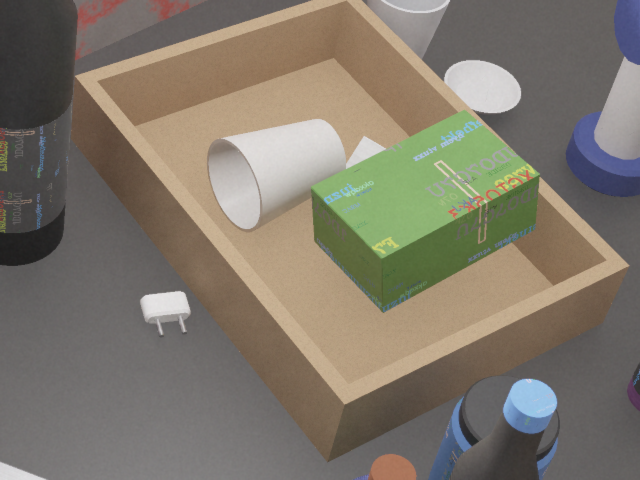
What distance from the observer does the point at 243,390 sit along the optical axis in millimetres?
1218

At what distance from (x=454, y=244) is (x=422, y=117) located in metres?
0.22

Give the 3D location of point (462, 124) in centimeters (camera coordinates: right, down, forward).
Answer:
(12.0, -9.7, 129.3)

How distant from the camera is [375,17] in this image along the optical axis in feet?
4.76

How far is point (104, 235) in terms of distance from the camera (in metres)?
1.31

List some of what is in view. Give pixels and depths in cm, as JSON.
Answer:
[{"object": "box", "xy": [424, 209], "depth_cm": 122.5}, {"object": "bowl", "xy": [483, 86], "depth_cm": 151.9}]

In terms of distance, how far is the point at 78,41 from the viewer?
1836mm

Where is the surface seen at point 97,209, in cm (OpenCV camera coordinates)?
(-19.2, -2.6, 132.5)

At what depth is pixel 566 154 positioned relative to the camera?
1467 mm

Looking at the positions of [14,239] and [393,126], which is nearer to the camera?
[14,239]

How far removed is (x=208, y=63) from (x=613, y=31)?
47.3 cm

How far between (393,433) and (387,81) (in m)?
0.39

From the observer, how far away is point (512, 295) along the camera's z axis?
1333 millimetres

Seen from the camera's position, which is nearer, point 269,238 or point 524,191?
point 524,191

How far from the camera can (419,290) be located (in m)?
1.25

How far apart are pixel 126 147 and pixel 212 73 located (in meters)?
0.16

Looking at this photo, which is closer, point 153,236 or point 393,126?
point 153,236

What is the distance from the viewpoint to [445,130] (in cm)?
128.8
